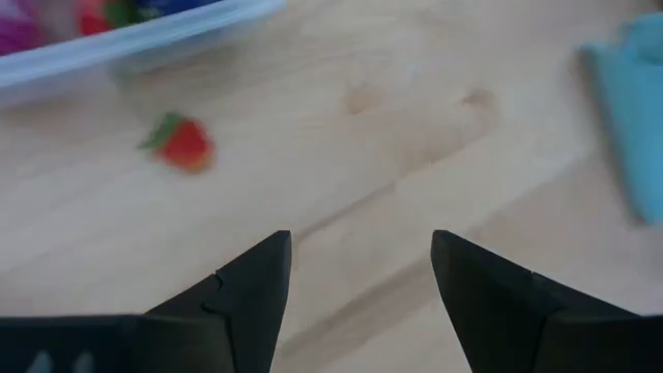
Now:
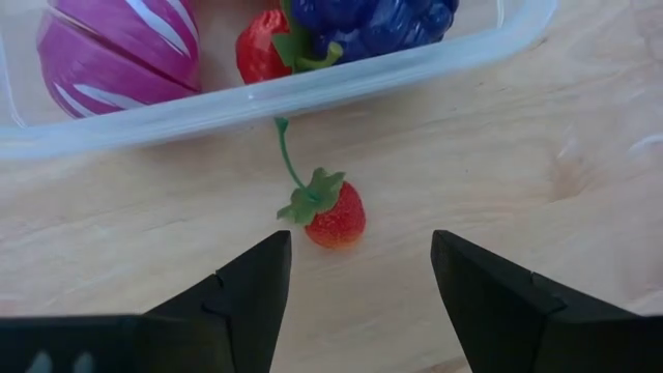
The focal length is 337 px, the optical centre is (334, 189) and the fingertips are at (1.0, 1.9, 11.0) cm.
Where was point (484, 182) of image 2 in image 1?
[299, 108]
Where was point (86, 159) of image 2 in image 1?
out of view
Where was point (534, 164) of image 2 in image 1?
[333, 92]
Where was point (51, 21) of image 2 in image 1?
out of view
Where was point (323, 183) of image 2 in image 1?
[172, 120]
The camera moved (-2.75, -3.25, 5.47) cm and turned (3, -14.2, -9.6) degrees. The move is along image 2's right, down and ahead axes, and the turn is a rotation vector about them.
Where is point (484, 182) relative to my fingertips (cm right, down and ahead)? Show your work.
In image 1: (299, 108)
Lens distortion: small
Without the rotation = (299, 108) rotated by (-3, 14.2, 9.6) degrees = (395, 128)
Shift in x = 395 - 484 = -89 px
Pixels from centre = 395 - 334 = 61 px
Depth = (focal length * move right - pixels from centre * move ahead) / shift = (337 * (-2.75) - 61 * 5.47) / (-89) = (-926.75 - 333.67) / (-89) = -1260.42 / (-89) = 14.2 cm
Right of the camera = (x - centre x) * depth / focal length = (484 - 334) * 14.2 / 337 = 6.3 cm
Down from the camera = (y - centre y) * depth / focal length = (182 - 189) * 14.2 / 337 = -0.3 cm
From the fingertips = (right, down, depth) - fingertips = (6.3, -0.3, 14.2) - (1.0, 1.9, 11.0) = (5.3, -2.2, 3.2) cm
Between the fingers? no
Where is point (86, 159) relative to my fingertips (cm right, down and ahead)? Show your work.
In image 1: out of view, so can't triangulate
Depth by eye ≈ 13.5 cm
Right of the camera ≈ -10.1 cm
Down from the camera ≈ -1.2 cm
From the fingertips = (right, down, depth) - fingertips = (-10.1, -1.2, 13.5) - (1.0, 1.9, 11.0) = (-11.1, -3.1, 2.5) cm
Between the fingers? no
